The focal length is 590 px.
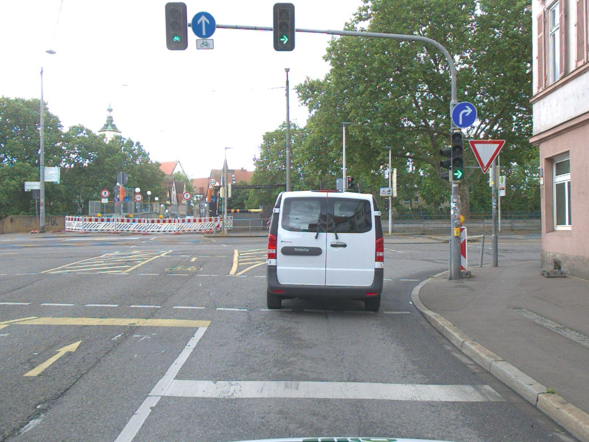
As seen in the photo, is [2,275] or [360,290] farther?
[2,275]

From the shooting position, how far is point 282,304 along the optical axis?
9431 mm

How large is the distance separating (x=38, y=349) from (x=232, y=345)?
2131mm

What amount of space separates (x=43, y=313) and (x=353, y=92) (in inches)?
1322

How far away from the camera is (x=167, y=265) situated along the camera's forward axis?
1667cm

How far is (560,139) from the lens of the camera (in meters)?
14.2

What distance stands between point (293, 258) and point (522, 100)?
3551cm

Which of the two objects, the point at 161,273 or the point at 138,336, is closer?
the point at 138,336

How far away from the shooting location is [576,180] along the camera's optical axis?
13.4 meters

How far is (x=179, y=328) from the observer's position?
7.91 meters

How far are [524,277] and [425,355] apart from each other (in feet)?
25.6

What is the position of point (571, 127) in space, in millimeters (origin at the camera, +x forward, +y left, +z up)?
(13431, -6389, 2045)

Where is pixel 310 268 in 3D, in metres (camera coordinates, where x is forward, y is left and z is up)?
(8.77, -0.24, -0.67)

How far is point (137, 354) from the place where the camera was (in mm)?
6519

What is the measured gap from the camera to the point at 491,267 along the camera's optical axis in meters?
16.6

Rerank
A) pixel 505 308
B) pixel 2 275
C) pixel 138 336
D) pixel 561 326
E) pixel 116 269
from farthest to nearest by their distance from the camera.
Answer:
pixel 116 269 > pixel 2 275 > pixel 505 308 > pixel 561 326 > pixel 138 336

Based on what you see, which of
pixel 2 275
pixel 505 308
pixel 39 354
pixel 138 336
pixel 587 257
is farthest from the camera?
pixel 2 275

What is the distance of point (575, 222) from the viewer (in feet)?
44.3

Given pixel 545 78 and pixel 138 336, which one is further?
pixel 545 78

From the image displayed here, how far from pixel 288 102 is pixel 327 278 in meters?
34.8

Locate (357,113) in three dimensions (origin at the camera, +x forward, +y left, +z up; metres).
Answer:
(42.46, -4.53, 7.32)

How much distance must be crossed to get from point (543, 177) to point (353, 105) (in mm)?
24177

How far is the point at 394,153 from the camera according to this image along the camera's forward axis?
45.6 meters
